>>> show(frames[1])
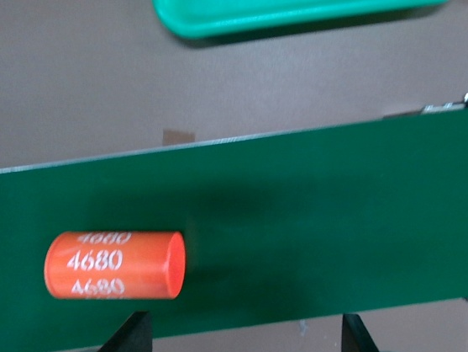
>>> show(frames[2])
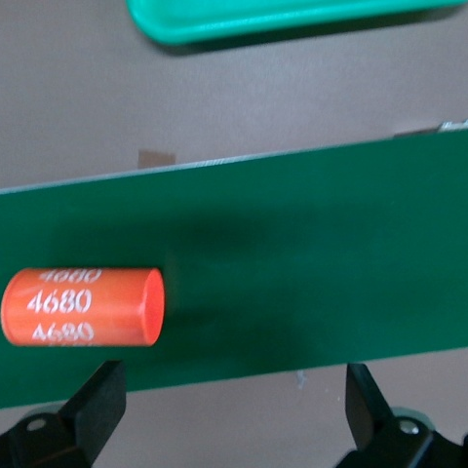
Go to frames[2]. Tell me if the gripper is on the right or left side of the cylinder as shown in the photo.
right
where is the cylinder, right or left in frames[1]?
left
